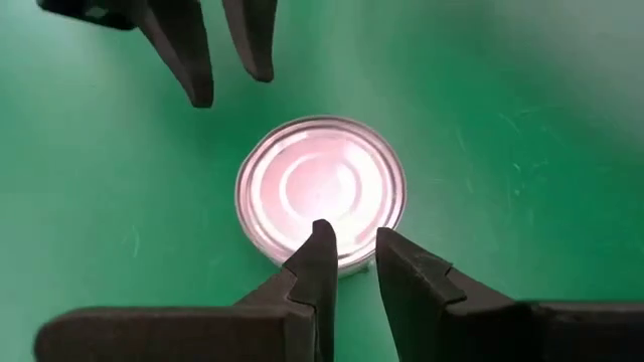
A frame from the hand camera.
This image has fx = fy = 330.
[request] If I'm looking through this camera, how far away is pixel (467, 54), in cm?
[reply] Somewhere near 24.8 centimeters.
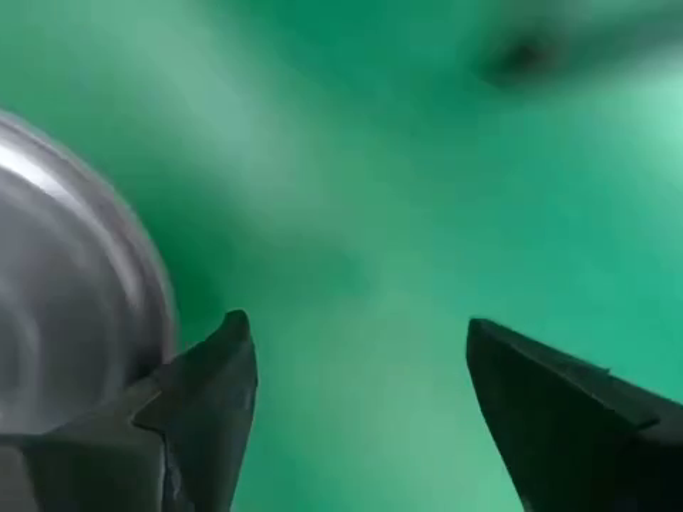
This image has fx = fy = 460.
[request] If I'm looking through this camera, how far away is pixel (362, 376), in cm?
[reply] Somewhere near 12.9 centimeters.
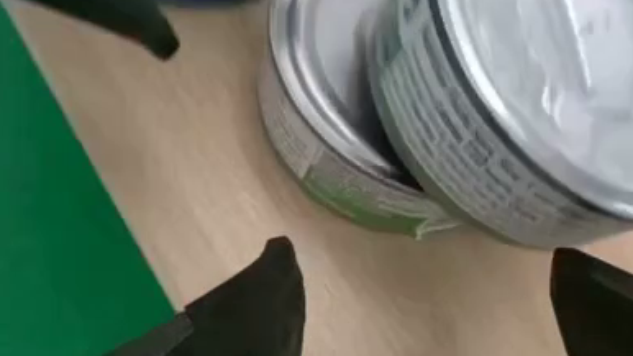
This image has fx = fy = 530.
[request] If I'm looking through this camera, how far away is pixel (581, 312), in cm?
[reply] Somewhere near 8.8 centimeters.
